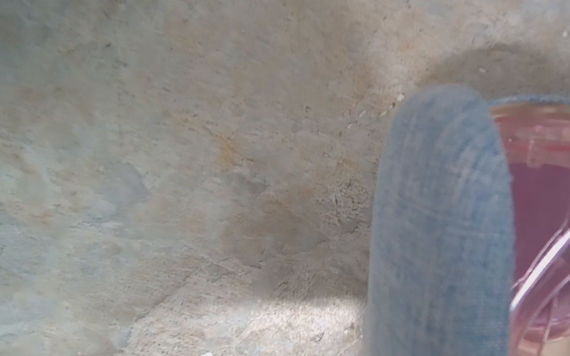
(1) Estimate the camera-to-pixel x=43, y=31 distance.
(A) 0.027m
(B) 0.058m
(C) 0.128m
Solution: (C) 0.128m
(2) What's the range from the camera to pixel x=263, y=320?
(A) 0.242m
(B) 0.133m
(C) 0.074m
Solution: (B) 0.133m
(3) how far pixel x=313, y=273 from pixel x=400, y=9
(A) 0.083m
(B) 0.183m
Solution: (A) 0.083m
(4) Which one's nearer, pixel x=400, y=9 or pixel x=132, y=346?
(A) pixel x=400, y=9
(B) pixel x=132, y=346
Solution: (A) pixel x=400, y=9
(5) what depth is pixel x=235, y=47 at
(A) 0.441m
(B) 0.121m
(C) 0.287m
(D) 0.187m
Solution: (B) 0.121m
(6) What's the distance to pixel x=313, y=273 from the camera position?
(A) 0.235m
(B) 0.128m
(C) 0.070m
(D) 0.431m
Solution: (B) 0.128m
